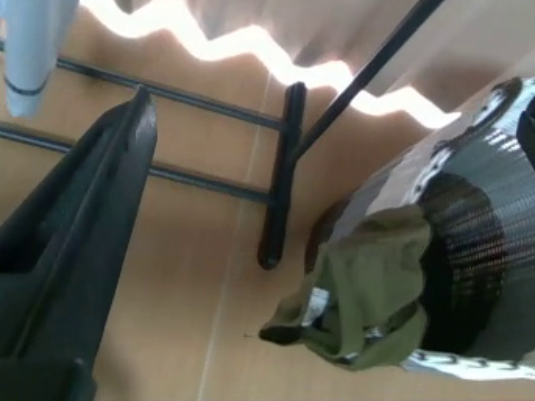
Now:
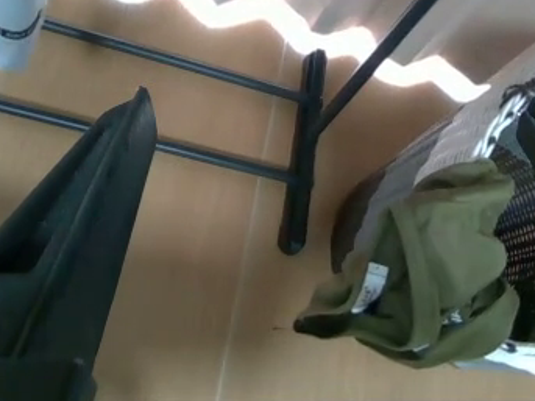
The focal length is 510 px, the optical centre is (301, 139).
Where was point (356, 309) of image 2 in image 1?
[305, 323]
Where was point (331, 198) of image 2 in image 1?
[306, 218]
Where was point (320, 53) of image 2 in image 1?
[300, 86]
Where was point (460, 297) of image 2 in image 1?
[379, 317]
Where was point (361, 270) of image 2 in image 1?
[308, 293]
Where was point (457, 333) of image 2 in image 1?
[378, 344]
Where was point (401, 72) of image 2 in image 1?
[375, 102]
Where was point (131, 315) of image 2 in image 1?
[126, 321]
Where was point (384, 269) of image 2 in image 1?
[325, 292]
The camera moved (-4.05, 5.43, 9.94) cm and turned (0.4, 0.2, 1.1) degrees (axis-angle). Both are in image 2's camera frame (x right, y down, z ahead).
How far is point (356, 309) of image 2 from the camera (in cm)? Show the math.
Match in image 1: (305, 323)
Lens distortion: small
With the camera's turn undone = (305, 323) rotated by (-0.4, -0.2, -1.1) degrees = (307, 327)
Parallax in x = 307 - 356 = -49 px
Pixels from centre = 307 - 301 = 6 px
Depth = (focal length * move right - pixels from centre * move ahead) / parallax = (510 * (-4.05) - 6 * 9.94) / (-49) = (-2065.5 - 59.64) / (-49) = -2125.14 / (-49) = 43.4 cm
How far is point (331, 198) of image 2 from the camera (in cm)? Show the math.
Match in image 1: (306, 218)
Lens distortion: small
With the camera's turn undone = (306, 218) rotated by (-0.4, -0.2, -1.1) degrees = (306, 222)
Parallax in x = 306 - 331 = -25 px
Pixels from centre = 306 - 301 = 5 px
Depth = (focal length * move right - pixels from centre * move ahead) / parallax = (510 * (-4.05) - 5 * 9.94) / (-25) = (-2065.5 - 49.7) / (-25) = -2115.2 / (-25) = 84.6 cm
